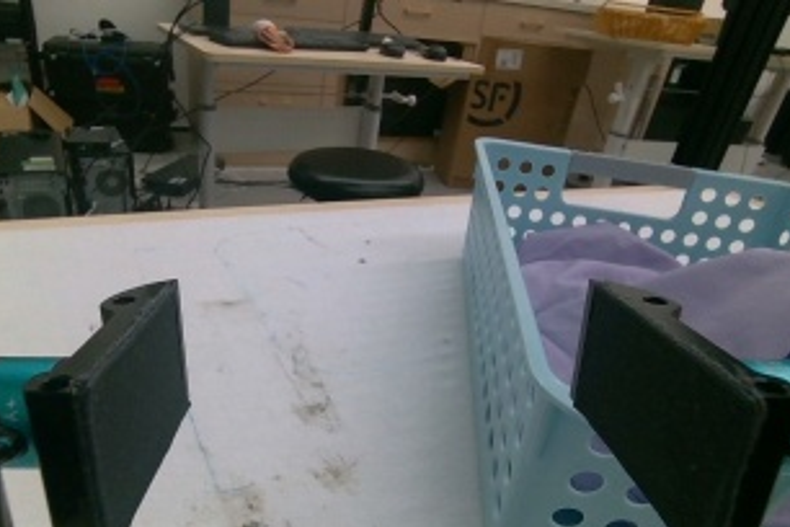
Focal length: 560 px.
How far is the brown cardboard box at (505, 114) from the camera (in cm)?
262.8
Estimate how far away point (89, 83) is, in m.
2.44
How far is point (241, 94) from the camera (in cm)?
197.1
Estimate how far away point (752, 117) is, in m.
2.49
